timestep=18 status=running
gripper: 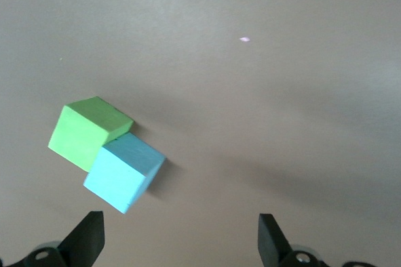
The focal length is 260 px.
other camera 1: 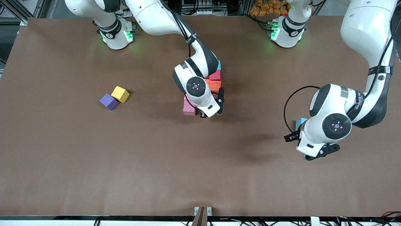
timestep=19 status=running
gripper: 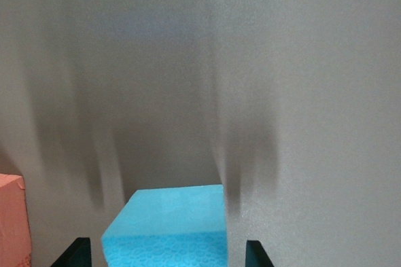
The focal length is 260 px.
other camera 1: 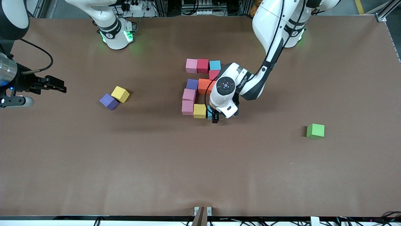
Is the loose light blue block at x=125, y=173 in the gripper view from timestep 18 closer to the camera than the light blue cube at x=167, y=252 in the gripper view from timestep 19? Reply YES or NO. NO.
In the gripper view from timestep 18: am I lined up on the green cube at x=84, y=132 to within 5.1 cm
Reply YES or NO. NO.
